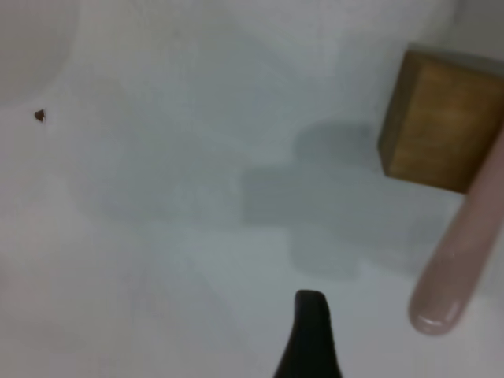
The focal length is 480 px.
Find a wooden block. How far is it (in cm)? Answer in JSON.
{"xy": [445, 116], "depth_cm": 13.0}
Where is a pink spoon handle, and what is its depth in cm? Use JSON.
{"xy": [439, 314], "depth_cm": 12.5}
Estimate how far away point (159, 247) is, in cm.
19.7
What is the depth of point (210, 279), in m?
0.20
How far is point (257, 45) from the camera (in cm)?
16.1
